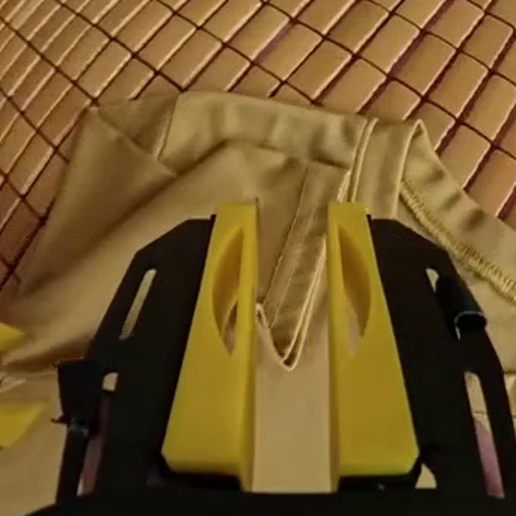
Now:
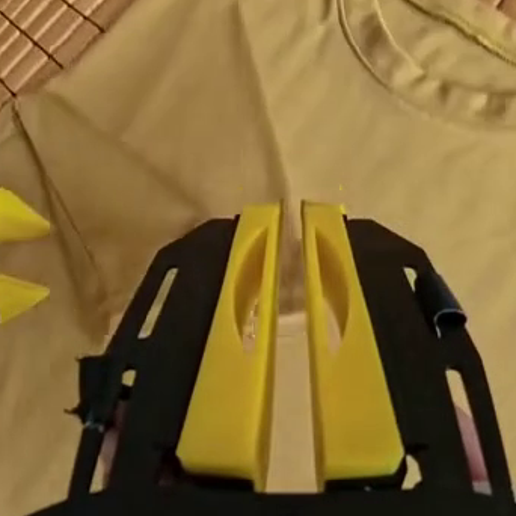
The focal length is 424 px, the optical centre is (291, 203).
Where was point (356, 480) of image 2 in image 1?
on the gripper
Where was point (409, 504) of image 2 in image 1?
on the gripper
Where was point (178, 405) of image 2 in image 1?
on the gripper
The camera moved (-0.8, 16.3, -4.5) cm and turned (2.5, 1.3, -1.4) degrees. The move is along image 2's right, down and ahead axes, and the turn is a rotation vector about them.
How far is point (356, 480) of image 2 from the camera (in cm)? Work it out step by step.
Same point in image 1: it moves with the camera, so can't triangulate
Depth: about 5.6 cm
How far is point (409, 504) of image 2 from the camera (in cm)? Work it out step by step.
Same point in image 1: it moves with the camera, so can't triangulate
Depth: about 4.7 cm
